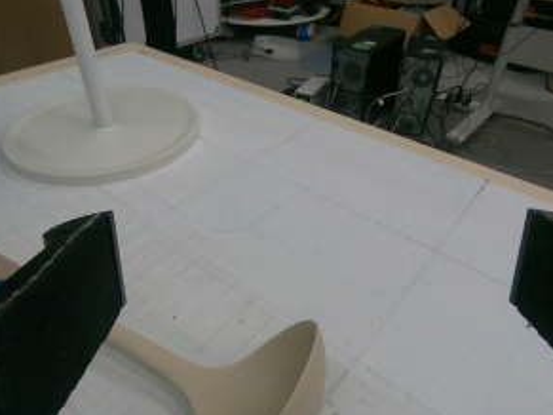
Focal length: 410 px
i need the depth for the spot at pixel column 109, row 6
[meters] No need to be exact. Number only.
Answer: 1.4
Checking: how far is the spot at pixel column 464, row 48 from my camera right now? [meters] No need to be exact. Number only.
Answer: 2.6
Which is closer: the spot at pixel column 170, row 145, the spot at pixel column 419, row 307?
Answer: spot at pixel column 419, row 307
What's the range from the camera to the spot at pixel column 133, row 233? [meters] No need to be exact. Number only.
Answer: 0.3
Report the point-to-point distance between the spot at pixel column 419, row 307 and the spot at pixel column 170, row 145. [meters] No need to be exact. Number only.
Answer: 0.3
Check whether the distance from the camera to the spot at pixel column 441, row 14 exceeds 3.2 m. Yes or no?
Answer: no
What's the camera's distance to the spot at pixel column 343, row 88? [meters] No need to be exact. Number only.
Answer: 1.7
